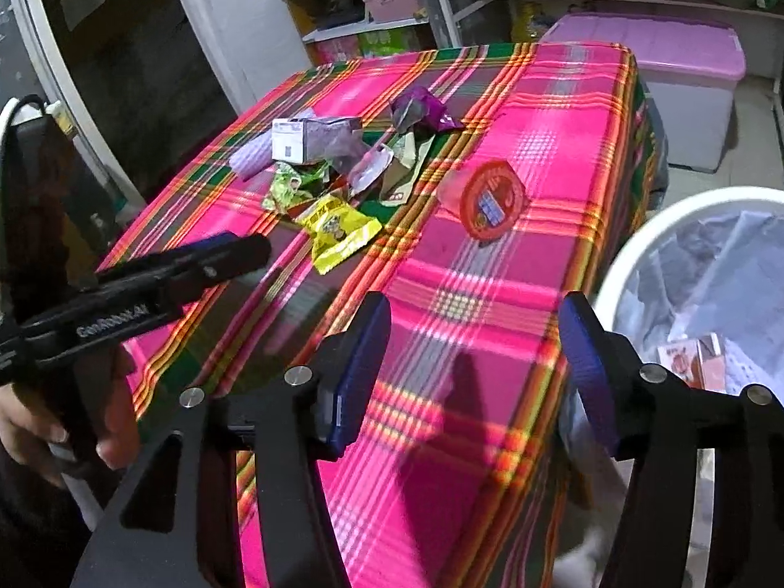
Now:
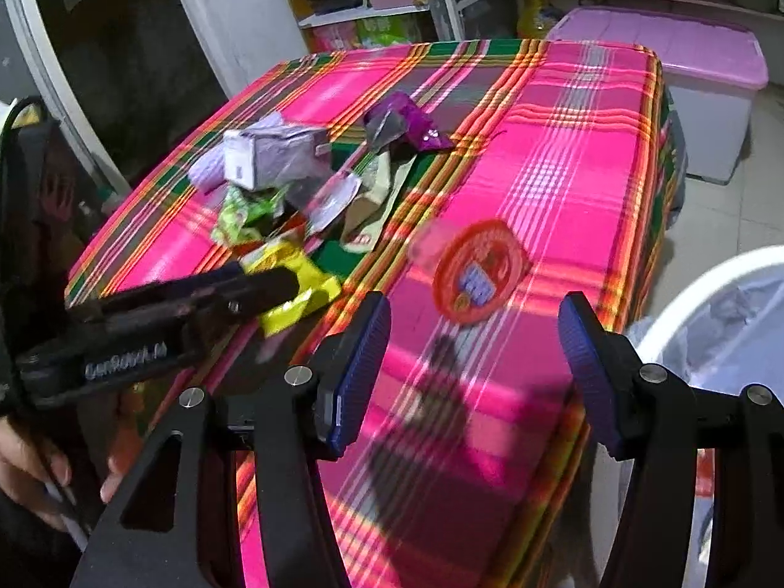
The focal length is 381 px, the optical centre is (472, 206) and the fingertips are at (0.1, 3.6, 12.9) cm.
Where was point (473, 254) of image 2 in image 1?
[487, 184]
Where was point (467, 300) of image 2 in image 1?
[484, 219]
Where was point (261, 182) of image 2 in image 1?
[309, 157]
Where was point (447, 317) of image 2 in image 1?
[470, 234]
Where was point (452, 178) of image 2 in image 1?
[465, 149]
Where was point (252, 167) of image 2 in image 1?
[301, 145]
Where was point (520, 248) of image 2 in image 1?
[521, 185]
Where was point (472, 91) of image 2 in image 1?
[476, 86]
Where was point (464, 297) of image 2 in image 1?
[482, 216]
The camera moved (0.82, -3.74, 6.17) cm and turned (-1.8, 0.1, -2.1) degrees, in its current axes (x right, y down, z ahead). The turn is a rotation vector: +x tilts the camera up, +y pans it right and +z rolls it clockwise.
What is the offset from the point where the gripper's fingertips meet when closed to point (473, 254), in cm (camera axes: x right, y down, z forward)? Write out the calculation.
Match in image 1: (487, 184)
Lens distortion: small
Corrected for the turn = (487, 184) rotated by (1.8, -0.1, 2.1) degrees = (487, 173)
Disparity in y = 173 - 254 = -81 px
Pixels from centre = 173 - 206 = -33 px
Depth = (focal length × move down - pixels from centre × move ahead) / disparity = (381 × (-3.74) - (-33) × 6.17) / (-81) = (-1424.94 - (-203.61)) / (-81) = -1221.33 / (-81) = 15.1 cm
Right of the camera = (x - centre x) × depth / focal length = (473 - 472) × 15.1 / 381 = 0.0 cm
Down from the camera = (y - centre y) × depth / focal length = (254 - 206) × 15.1 / 381 = 1.9 cm
Offset = (right, down, depth) - fingertips = (0.0, 1.9, 15.1) - (0.1, 3.6, 12.9) = (-0.1, -1.7, 2.2) cm
Between the fingers? no
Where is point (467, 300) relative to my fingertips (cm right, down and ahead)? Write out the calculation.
Match in image 1: (484, 219)
Lens distortion: small
Corrected for the turn = (484, 219) rotated by (1.8, -0.1, 2.1) degrees = (483, 207)
Disparity in y = 207 - 300 = -93 px
Pixels from centre = 207 - 206 = 1 px
Depth = (focal length × move down - pixels from centre × move ahead) / disparity = (381 × (-3.74) - 1 × 6.17) / (-93) = (-1424.94 - 6.17) / (-93) = -1431.11 / (-93) = 15.4 cm
Right of the camera = (x - centre x) × depth / focal length = (467 - 472) × 15.4 / 381 = -0.2 cm
Down from the camera = (y - centre y) × depth / focal length = (300 - 206) × 15.4 / 381 = 3.8 cm
Offset = (right, down, depth) - fingertips = (-0.2, 3.8, 15.4) - (0.1, 3.6, 12.9) = (-0.3, 0.2, 2.5) cm
Between the fingers? no
